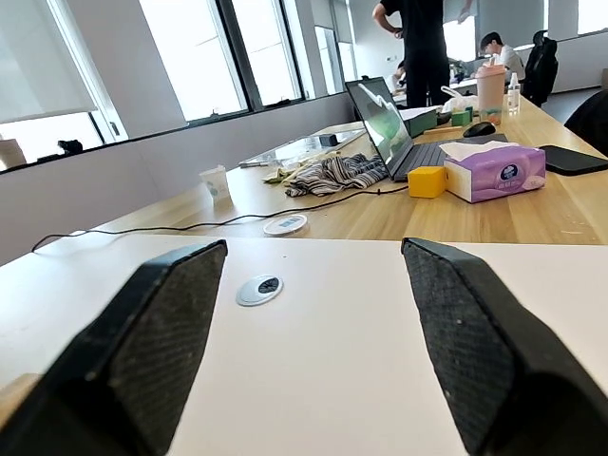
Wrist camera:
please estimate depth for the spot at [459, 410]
That's 6.9 centimetres.
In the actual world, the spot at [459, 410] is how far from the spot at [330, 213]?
54.6 centimetres or so.
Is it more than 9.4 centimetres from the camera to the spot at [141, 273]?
No
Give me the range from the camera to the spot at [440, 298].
7.5 centimetres or so.
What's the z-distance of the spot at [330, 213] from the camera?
Depth: 60.7 centimetres.
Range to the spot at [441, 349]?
I'd estimate 7.6 centimetres.
